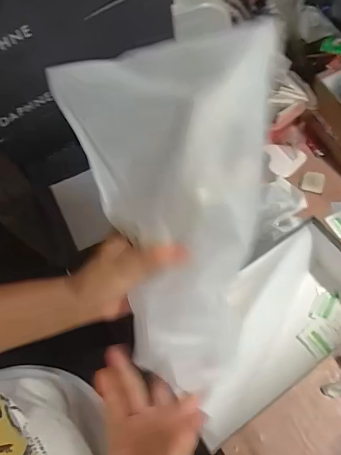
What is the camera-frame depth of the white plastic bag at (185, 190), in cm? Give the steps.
Edges: (123, 54), (205, 400)
Actual span parallel to the image plane ≈ 31.9 cm
Span in pixels = sqrt((205 - 123)^2 + (400 - 54)^2) = 356 px
Focal length ≈ 390 px
Distance from the camera = focal length * actual span / span in pixels = 390 * 31.9 / 356 = 34.9 cm
